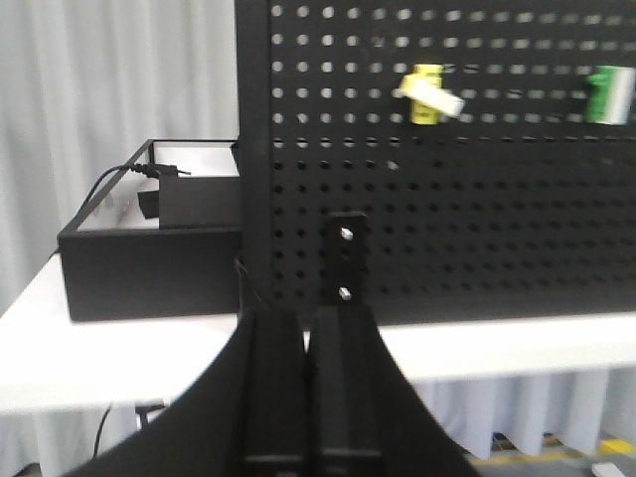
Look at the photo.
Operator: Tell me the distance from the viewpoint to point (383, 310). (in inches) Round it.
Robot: 15
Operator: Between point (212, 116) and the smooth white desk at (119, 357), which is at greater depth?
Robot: point (212, 116)
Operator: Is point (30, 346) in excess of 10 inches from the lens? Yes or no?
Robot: Yes
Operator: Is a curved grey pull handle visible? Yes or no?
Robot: No
